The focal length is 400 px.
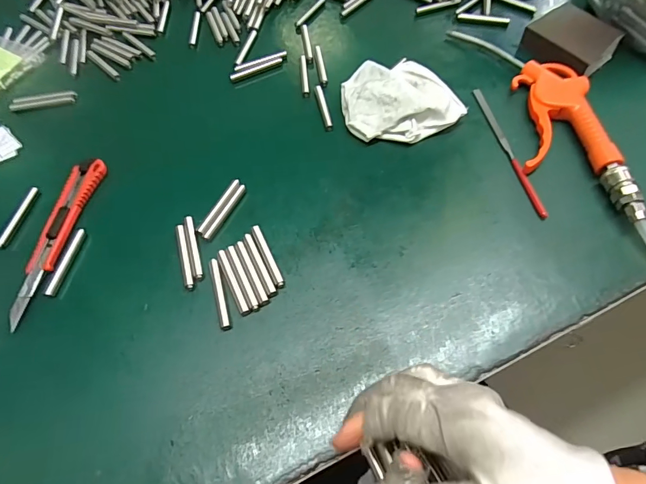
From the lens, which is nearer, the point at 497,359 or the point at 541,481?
the point at 541,481

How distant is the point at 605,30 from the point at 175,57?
46.8 centimetres

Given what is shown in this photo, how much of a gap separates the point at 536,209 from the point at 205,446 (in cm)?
30.9

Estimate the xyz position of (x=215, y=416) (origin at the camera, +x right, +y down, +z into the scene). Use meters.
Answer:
(-0.071, 0.118, 0.281)

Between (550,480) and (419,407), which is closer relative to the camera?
(550,480)

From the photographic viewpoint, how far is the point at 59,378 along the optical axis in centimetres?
30.8

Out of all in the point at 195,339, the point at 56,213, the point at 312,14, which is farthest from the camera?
the point at 312,14

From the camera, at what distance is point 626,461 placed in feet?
0.71

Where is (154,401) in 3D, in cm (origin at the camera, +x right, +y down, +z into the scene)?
(-11.5, 11.1, 29.3)

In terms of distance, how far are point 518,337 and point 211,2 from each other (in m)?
0.51

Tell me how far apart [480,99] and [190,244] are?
31.2 cm

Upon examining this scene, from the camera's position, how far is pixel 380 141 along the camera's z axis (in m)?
0.38

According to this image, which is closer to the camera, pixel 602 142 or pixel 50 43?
pixel 602 142

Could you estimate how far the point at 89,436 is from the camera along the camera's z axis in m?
0.29

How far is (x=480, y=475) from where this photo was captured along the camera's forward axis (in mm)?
171

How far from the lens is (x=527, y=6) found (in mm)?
466

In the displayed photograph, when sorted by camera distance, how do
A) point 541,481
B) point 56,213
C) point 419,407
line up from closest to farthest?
point 541,481 → point 419,407 → point 56,213

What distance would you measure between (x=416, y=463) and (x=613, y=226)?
260 millimetres

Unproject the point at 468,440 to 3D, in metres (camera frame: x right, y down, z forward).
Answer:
(0.068, 0.092, 0.181)

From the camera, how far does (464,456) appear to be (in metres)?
0.18

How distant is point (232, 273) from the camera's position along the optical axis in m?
0.33

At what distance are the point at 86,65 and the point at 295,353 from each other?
0.40 m

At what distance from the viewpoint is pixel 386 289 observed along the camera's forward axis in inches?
12.22
